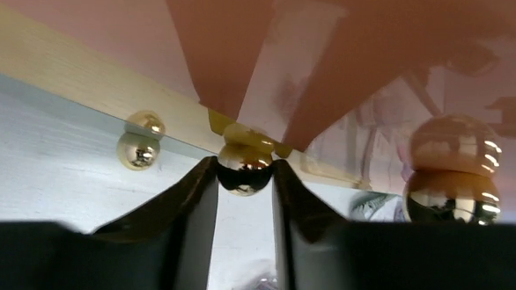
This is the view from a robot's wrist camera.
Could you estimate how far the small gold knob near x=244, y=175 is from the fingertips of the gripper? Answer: Close to 1.1cm.
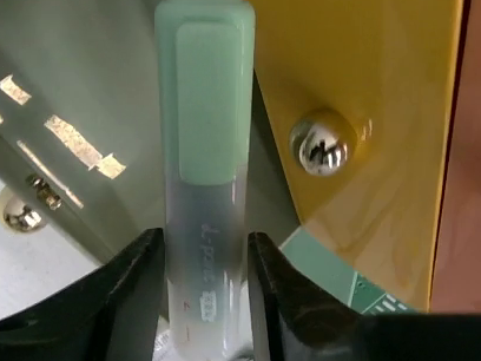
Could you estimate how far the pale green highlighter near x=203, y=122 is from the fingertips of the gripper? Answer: Close to 4.7cm.
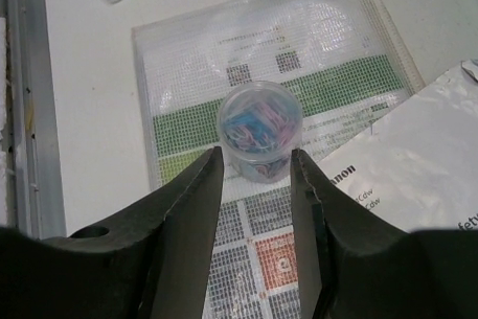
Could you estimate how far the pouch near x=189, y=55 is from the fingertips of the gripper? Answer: Close to 24.6cm.
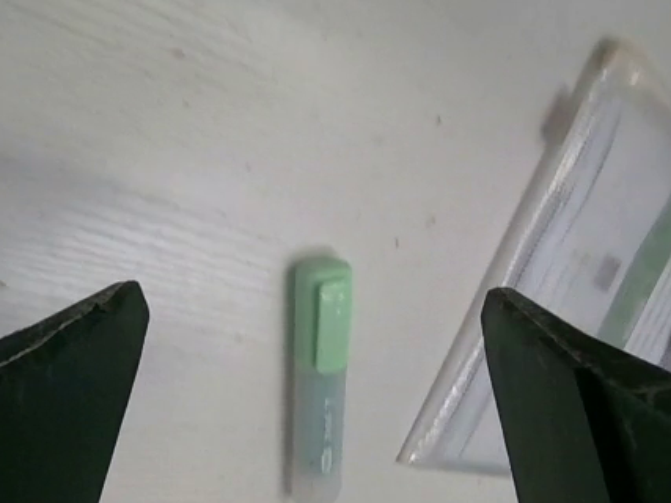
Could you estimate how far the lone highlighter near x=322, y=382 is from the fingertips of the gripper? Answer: Close to 11.5cm.
